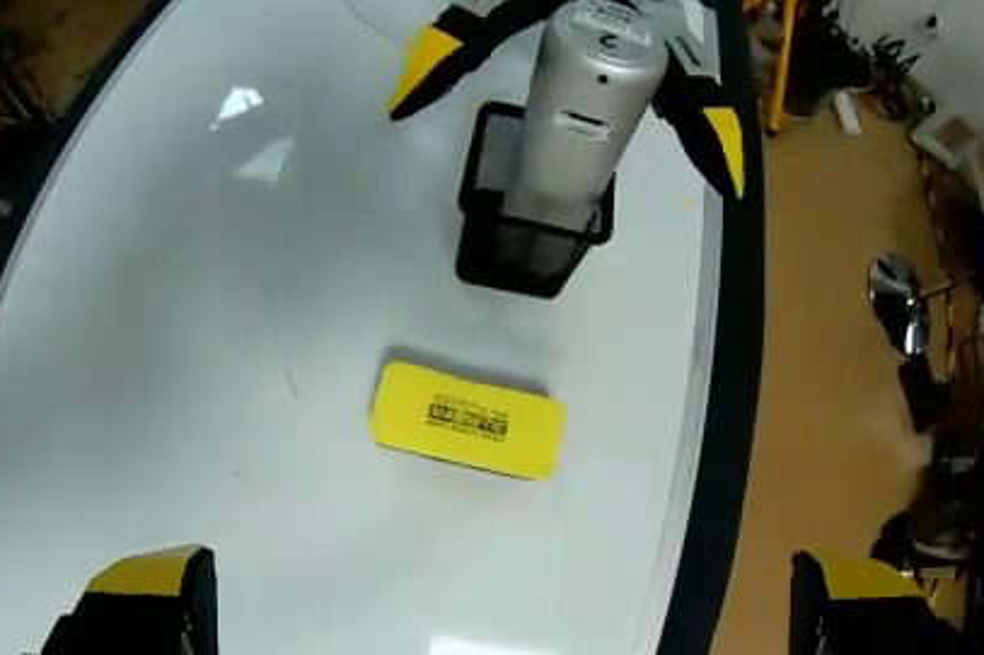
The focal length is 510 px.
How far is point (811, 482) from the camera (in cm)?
118.2
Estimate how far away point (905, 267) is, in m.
1.427
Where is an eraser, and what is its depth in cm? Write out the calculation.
Location: (467, 416)
Opposite edges: (372, 398), (560, 444)
Apparent size = √((560 − 372)² + (444 − 398)²) = 194 px
True size ≈ 11.1 cm
Distance = focal length × true size ÷ apparent size = 510 × 11.1 ÷ 194 = 29.2 cm
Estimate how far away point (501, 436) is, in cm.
28.7
